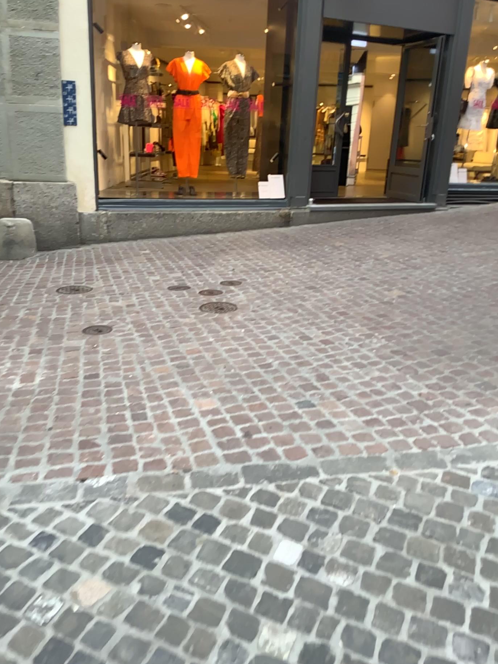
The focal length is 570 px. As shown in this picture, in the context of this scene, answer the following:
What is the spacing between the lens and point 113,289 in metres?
4.88

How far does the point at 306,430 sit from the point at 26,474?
3.82 feet

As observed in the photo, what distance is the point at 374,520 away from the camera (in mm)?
1988

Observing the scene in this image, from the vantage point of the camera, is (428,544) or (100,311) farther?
(100,311)

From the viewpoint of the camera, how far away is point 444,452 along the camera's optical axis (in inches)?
93.8

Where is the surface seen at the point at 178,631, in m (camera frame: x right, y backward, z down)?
(-0.19, -1.57, 0.81)

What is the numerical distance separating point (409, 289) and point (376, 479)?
2.75m

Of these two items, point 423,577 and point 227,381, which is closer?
point 423,577

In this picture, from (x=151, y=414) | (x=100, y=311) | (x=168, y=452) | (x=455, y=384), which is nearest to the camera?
(x=168, y=452)

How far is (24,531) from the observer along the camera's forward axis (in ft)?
6.29

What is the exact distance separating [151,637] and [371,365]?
6.65 ft

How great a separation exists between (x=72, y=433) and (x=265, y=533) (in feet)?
3.45

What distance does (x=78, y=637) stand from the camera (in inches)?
61.2

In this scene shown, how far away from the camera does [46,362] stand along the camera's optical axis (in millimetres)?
3323

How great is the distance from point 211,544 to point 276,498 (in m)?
0.32

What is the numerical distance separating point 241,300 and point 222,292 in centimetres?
30

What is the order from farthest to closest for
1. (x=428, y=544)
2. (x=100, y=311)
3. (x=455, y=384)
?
(x=100, y=311) > (x=455, y=384) > (x=428, y=544)

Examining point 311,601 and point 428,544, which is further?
point 428,544

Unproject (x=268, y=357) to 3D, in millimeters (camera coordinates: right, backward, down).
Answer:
(114, -3357, 149)

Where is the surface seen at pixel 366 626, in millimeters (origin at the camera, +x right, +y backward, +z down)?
(323, -1594, 811)

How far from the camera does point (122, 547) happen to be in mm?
1856

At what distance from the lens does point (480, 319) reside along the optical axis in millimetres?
3939

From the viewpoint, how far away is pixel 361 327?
151 inches
